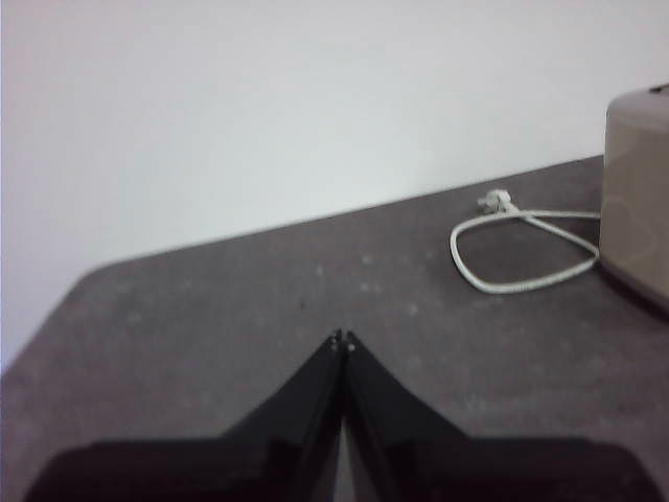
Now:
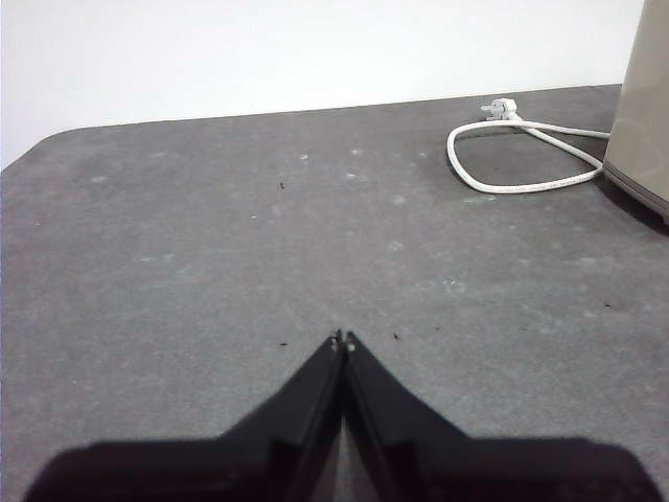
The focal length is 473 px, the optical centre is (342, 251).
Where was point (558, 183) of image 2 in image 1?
[560, 276]
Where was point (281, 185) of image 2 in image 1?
[302, 305]
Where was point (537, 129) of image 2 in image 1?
[533, 217]
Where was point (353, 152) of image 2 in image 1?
[364, 260]
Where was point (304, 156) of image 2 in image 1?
[319, 270]
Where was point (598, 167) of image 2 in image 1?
[595, 254]
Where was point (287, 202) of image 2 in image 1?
[309, 323]
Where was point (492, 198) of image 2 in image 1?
[499, 299]
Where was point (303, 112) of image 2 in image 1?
[314, 221]
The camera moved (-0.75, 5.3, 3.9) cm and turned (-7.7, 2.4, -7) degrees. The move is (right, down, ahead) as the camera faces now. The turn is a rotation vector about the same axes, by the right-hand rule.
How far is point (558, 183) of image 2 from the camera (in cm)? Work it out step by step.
In image 1: (560, 276)
Lens distortion: small
Corrected for the turn = (560, 276) rotated by (7.7, -2.4, 7) degrees = (535, 237)
Disparity in y = 237 - 183 = 54 px
Pixels from centre = 237 - 251 = -14 px
Depth = (focal length * move down - pixels from centre * move ahead) / disparity = (473 * 5.3 - (-14) * 3.9) / 54 = (2506.9 - (-54.6)) / 54 = 2561.5 / 54 = 47.4 cm
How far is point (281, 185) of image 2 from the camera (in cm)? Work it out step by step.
In image 1: (302, 305)
Lens distortion: small
Corrected for the turn = (302, 305) rotated by (7.7, -2.4, 7) degrees = (280, 235)
Disparity in y = 235 - 185 = 50 px
Pixels from centre = 235 - 251 = -16 px
Depth = (focal length * move down - pixels from centre * move ahead) / disparity = (473 * 5.3 - (-16) * 3.9) / 50 = (2506.9 - (-62.4)) / 50 = 2569.3 / 50 = 51.4 cm
